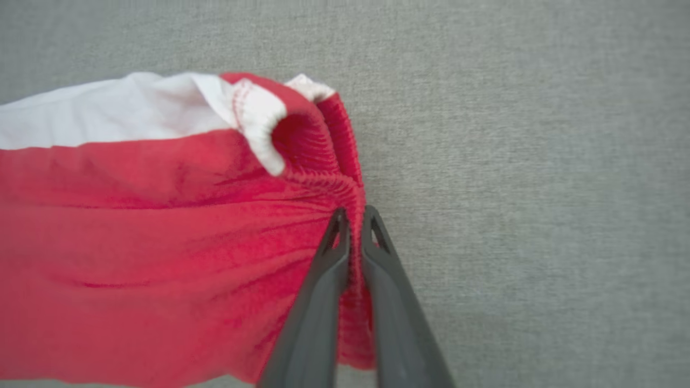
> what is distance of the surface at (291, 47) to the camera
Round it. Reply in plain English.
Estimated at 15 cm.
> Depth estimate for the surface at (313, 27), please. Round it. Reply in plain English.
Around 15 cm.
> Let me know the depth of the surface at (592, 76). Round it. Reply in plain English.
I'd estimate 13 cm.
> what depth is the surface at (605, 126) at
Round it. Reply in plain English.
Roughly 13 cm.
